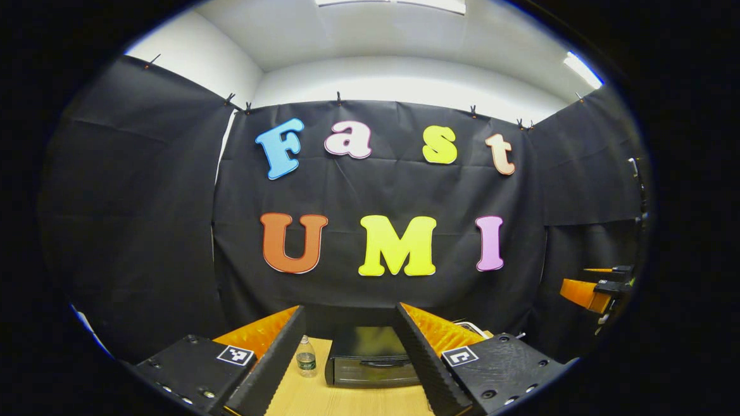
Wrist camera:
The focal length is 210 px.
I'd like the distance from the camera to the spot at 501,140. about 892 millimeters
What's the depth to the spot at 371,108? about 933 millimeters
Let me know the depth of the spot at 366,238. about 838 millimeters
